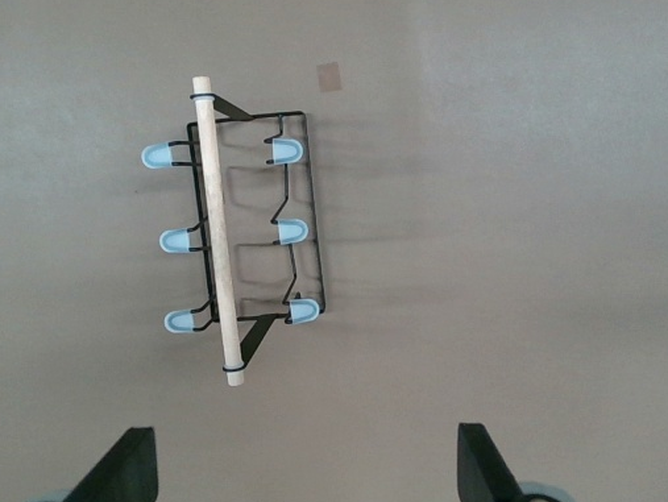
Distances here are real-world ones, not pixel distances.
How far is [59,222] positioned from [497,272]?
0.504m

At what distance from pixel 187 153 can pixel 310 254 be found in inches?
7.02

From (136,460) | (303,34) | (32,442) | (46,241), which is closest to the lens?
(136,460)

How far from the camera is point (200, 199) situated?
1.893ft

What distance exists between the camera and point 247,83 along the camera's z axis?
55.7 centimetres

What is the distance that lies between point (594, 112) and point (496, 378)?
1.045 ft

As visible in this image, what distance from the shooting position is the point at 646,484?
607mm

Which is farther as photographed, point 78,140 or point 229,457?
point 229,457

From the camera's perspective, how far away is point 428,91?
1.804 feet

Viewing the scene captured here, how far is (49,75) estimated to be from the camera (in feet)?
1.851

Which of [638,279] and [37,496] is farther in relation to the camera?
[37,496]

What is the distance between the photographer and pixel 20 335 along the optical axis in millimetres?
611

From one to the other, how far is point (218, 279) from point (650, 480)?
0.570m

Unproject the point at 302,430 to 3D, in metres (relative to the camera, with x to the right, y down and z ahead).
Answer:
(-0.037, 0.214, 0.615)

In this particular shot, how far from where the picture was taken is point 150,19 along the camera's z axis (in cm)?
55.0

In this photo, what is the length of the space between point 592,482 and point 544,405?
117 millimetres

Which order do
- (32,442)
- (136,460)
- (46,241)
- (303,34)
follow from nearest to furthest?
1. (136,460)
2. (303,34)
3. (46,241)
4. (32,442)

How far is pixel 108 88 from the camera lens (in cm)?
56.4

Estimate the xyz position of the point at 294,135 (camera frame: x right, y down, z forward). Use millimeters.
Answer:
(-43, -128, 563)

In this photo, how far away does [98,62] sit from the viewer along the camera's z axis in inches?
22.04

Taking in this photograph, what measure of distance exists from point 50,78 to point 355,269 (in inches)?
15.78

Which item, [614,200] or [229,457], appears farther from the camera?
[229,457]

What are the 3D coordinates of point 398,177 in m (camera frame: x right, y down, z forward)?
(0.072, -0.082, 0.566)
